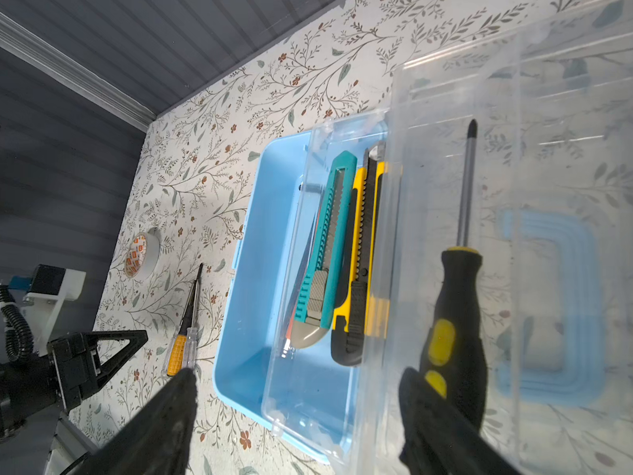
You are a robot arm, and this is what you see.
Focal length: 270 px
### From where this photo was taken, how far away is the yellow-black utility knife at (363, 254), in cm? Answer in a sentence.
The camera sees the yellow-black utility knife at (363, 254) at a depth of 20.2 cm.

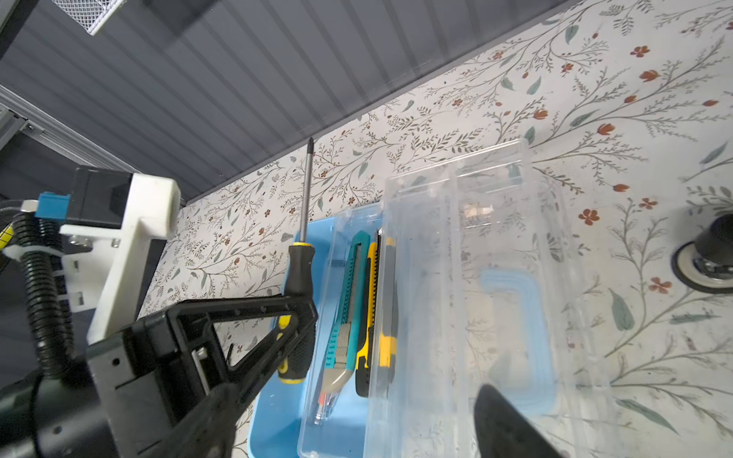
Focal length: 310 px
### From where this photo was taken, how far away is the point at (366, 121), in cm? Answer in a sentence.
The camera sees the point at (366, 121) at a depth of 59.2 cm.

